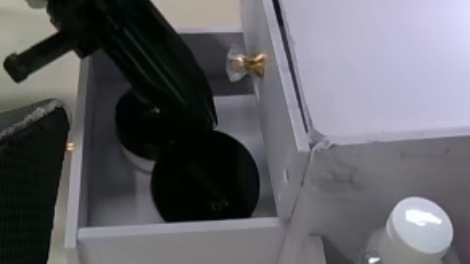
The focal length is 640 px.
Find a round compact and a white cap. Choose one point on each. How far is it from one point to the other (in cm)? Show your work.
Round compact: at (206, 174), depth: about 31.4 cm
White cap: at (417, 234), depth: about 21.7 cm
Difference across the image: about 7.6 cm
Depth difference = 31.4 - 21.7 = 9.7 cm
Straight-line distance = sqrt(difference across the image^2 + depth difference^2) = sqrt(7.6^2 + 9.7^2) = 12.3 cm
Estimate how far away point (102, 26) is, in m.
0.291
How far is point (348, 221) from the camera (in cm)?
26.4
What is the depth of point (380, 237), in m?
0.237
